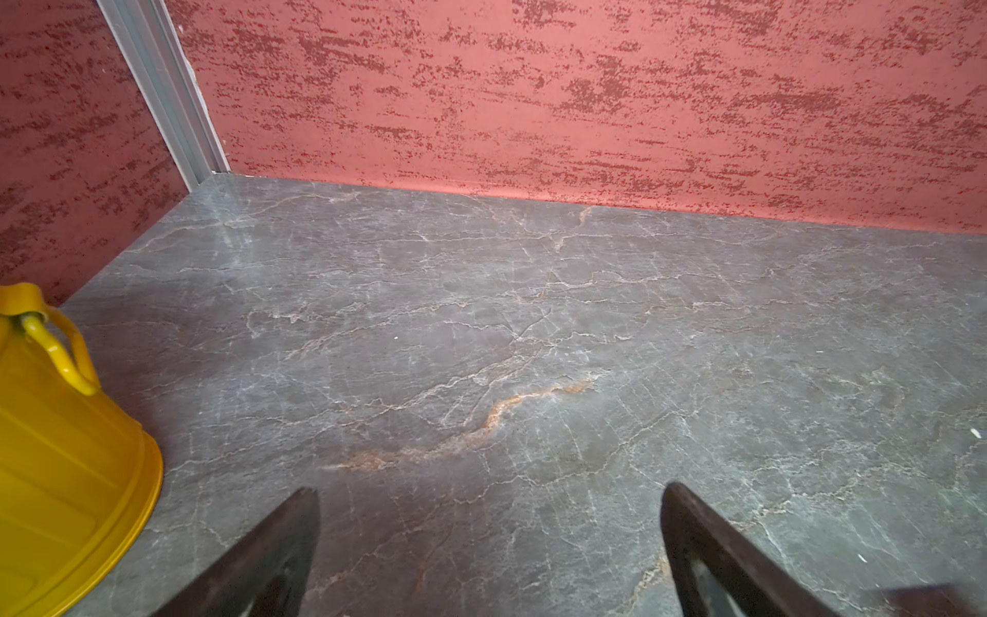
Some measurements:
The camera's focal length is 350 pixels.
Q: how much left or right till im lined up with the yellow bucket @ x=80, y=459
Use cm.
A: To line the gripper up with the yellow bucket, it needs to move 15.7 cm to the left.
Q: Along the approach direction, how far must the gripper still advance to reach the yellow bucket (cm)?
A: Along the tool axis, the yellow bucket sits beyond the tool tip by 3.1 cm.
